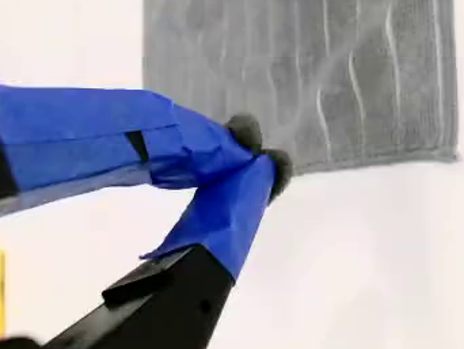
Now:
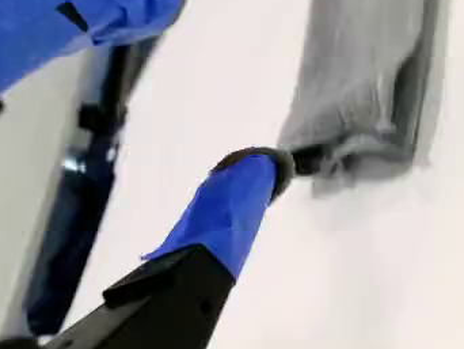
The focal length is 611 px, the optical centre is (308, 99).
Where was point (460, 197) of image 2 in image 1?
out of view
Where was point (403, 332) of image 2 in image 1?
[463, 198]
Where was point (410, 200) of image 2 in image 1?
[457, 81]
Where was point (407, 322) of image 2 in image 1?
out of view
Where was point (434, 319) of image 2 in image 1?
out of view
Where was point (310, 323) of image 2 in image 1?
[352, 193]
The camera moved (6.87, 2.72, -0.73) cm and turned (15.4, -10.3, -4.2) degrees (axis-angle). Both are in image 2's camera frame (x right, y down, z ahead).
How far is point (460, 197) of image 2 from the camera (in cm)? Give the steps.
In image 1: out of view, so can't triangulate
Depth by eye: about 23.2 cm
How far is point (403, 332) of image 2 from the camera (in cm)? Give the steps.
In image 1: (463, 198)
Lens distortion: small
Corrected for the turn = (463, 198) rotated by (-15.4, 10.3, 4.2) degrees = (593, 411)
Parallax in x = 593 - 403 = 190 px
Pixels from centre = 593 - 308 = 285 px
Depth = (focal length * move right - pixels from centre * move ahead) / parallax = (611 * 6.87 - 285 * (-0.73)) / 190 = (4197.57 - (-208.05)) / 190 = 4405.62 / 190 = 23.2 cm
